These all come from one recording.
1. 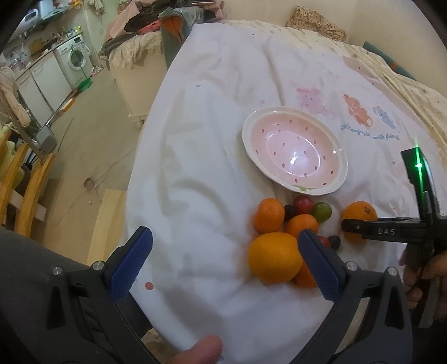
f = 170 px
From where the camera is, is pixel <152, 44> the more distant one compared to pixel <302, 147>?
yes
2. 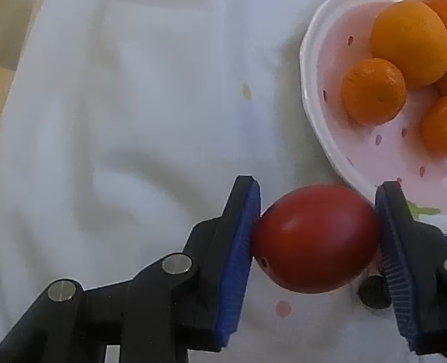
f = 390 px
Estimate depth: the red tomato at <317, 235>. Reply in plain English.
Approximately 4.1in.
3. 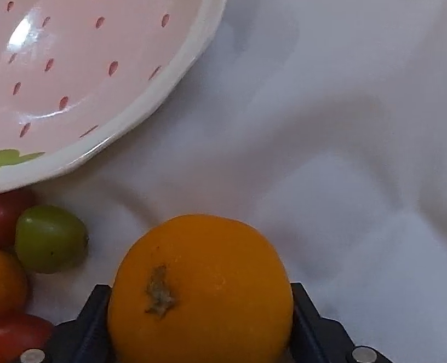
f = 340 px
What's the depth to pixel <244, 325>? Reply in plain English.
About 3.2in.
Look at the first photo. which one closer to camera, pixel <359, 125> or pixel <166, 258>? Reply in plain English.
Pixel <166, 258> is nearer the lens.
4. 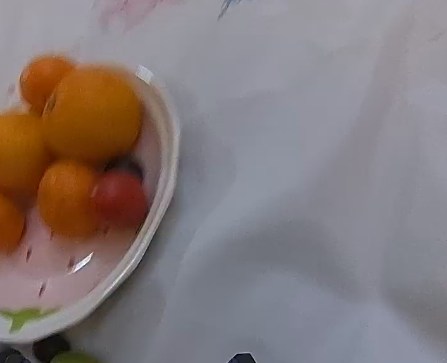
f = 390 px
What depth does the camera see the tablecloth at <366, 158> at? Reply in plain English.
The depth is 6.6in.
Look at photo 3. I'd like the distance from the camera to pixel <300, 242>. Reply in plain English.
It's about 4.7in away.
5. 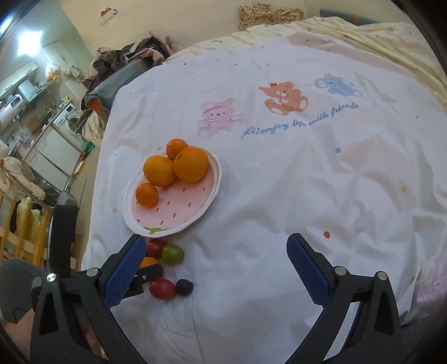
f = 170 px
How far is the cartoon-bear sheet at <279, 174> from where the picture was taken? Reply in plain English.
Somewhere near 9.5in.
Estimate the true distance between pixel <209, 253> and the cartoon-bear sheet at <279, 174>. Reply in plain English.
Roughly 5.9in.
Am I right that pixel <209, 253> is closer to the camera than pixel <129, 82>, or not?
yes
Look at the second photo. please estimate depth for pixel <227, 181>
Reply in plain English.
The camera is 8.4in from pixel <227, 181>.
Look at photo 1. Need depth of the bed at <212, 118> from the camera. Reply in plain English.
The bed at <212, 118> sits about 11.1in away.
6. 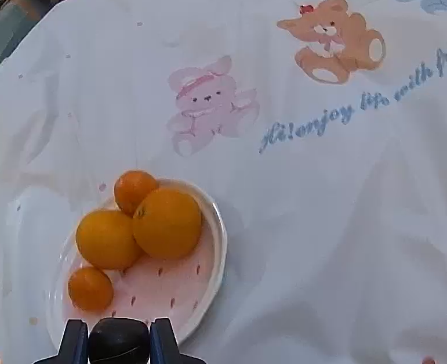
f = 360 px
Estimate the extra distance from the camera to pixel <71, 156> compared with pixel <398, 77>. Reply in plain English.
It's 6.5in farther away.
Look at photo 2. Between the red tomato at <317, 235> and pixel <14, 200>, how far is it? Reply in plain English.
Looks like 7.5in.
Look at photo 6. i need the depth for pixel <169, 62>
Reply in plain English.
Estimated at 18.7in.
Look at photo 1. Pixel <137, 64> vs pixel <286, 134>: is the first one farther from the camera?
yes
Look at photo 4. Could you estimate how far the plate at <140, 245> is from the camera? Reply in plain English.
Maybe 6.9in.
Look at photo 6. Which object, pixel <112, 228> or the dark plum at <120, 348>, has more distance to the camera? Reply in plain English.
That would be pixel <112, 228>.
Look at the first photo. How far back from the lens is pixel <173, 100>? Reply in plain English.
About 12.3in.
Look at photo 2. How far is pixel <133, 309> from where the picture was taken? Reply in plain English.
Looks like 3.0in.
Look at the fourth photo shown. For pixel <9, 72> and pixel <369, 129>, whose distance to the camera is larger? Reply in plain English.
My answer is pixel <9, 72>.
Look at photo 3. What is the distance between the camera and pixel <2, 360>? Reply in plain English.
I'd estimate 4.2in.
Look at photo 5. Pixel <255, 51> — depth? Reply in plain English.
About 21.6in.
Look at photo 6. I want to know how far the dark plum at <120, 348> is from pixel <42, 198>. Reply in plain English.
Around 15.2in.
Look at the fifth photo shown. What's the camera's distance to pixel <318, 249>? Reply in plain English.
Around 6.5in.
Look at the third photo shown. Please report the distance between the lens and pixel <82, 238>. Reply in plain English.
The depth is 5.1in.
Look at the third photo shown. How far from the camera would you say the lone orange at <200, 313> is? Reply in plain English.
Close to 3.2in.
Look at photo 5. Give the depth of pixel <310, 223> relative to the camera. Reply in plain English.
It's about 7.4in away.
